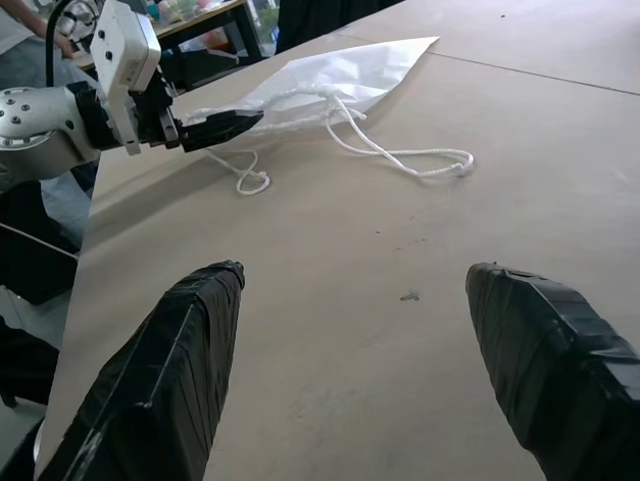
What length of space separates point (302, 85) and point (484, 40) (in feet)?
0.598

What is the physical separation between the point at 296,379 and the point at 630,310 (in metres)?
0.123

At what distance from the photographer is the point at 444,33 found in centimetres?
43.9

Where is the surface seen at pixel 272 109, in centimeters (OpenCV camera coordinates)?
(-4.3, -11.6, 35.6)

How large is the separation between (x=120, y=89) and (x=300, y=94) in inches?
6.03

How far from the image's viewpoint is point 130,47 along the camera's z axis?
0.239m

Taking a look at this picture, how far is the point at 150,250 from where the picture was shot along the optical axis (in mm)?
279

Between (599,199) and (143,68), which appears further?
(143,68)

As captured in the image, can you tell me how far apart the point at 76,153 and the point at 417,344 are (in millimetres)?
297

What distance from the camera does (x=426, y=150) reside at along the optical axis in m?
0.257

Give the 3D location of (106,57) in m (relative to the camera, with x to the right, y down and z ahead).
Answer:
(-0.138, -0.118, 0.255)

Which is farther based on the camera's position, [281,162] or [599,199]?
[281,162]

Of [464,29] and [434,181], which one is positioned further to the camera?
[464,29]

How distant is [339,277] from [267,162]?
15.9 cm

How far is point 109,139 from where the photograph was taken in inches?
12.15

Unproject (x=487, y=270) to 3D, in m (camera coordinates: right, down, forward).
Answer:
(0.039, 0.007, 0.096)

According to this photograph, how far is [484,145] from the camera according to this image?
0.247 metres

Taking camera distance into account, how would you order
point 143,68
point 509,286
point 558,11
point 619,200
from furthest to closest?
point 558,11, point 143,68, point 619,200, point 509,286

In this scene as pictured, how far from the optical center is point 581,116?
24.0 cm

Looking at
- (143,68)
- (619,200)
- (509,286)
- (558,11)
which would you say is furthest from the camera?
(558,11)

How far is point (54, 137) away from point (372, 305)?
266 mm

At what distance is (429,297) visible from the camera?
0.172 metres

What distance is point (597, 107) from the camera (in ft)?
0.795
